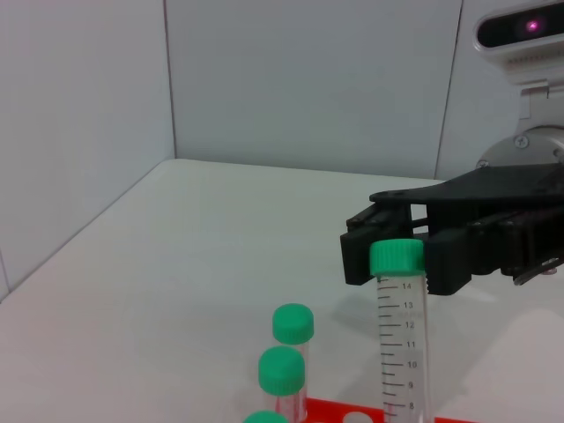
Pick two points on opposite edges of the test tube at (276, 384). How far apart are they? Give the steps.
True size: about 1.9 cm
Edges: (259, 384), (303, 384)
Size in pixels = 303 - 259 = 44 px
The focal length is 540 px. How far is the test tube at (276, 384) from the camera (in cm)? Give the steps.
Depth = focal length * true size / size in pixels = 540 * 1.9 / 44 = 23.3 cm
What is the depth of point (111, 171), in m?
0.649
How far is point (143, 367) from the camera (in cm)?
40.7
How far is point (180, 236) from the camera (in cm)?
59.4
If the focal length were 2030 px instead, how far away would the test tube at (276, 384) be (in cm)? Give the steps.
Depth = focal length * true size / size in pixels = 2030 * 1.9 / 44 = 87.7 cm
